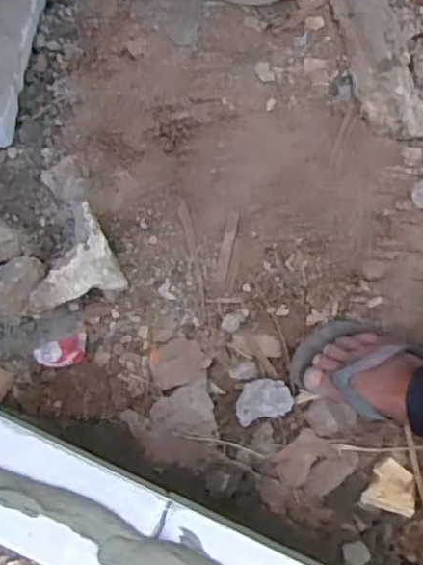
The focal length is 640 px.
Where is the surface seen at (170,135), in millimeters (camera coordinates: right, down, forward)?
(-53, -190, 809)

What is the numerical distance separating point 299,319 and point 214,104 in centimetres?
29.5

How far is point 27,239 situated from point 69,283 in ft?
0.39

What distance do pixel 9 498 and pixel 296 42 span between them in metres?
0.59

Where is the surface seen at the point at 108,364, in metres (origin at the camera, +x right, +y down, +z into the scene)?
(-0.136, 0.107, 0.838)

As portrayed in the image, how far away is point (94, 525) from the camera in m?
0.59

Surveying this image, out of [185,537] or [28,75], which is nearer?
[185,537]

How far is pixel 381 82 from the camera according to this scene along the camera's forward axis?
740 millimetres

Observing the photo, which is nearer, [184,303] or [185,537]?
[185,537]

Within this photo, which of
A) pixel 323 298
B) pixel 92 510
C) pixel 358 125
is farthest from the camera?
pixel 323 298

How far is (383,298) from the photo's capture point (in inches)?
32.80

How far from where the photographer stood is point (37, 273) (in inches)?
33.04

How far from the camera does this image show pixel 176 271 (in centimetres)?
86.0

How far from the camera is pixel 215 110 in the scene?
77.1 cm

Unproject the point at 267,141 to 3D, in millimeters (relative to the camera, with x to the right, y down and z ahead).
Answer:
(70, -178, 796)

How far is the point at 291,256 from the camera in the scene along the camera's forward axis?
82.8 cm

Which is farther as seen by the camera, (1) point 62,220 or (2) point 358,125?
(1) point 62,220

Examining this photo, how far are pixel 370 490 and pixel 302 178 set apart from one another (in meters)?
0.40

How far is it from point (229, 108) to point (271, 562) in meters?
0.50

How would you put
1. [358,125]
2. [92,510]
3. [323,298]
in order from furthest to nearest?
[323,298] → [358,125] → [92,510]

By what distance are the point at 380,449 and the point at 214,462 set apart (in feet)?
0.70

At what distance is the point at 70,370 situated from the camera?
0.83 metres

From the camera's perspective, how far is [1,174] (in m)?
0.86
